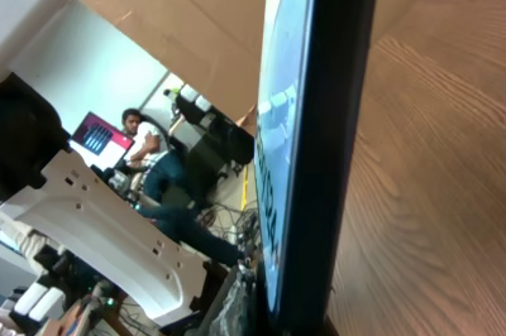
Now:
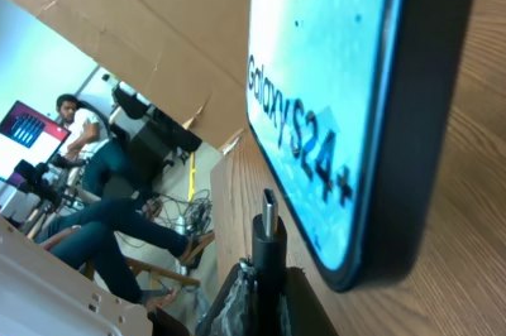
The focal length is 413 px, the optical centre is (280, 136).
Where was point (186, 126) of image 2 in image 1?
[239, 124]
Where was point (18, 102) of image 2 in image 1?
[90, 113]
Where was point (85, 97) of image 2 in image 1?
[147, 112]
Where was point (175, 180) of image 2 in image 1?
[228, 191]
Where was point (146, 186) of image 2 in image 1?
[201, 197]
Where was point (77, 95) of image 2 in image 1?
[141, 109]
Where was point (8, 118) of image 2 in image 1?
[81, 127]
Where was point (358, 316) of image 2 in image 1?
[386, 274]
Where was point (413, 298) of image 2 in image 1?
[435, 256]
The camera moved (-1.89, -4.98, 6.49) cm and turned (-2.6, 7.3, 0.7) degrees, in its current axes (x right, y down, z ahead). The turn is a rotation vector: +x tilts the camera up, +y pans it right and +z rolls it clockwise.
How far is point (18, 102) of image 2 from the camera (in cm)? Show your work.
In image 1: (90, 113)
Lens distortion: small
Corrected for the turn = (90, 113) rotated by (2.6, -7.3, -0.7) degrees = (21, 95)
Parallax in y = 95 − 102 = -7 px, too small to triangulate
Depth by eye ≈ 261.2 cm
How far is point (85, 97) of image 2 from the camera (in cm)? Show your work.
In image 1: (147, 112)
Lens distortion: small
Corrected for the turn = (147, 112) rotated by (2.6, -7.3, -0.7) degrees = (85, 93)
Parallax in y = 93 − 97 = -4 px, too small to triangulate
Depth by eye ≈ 367.6 cm
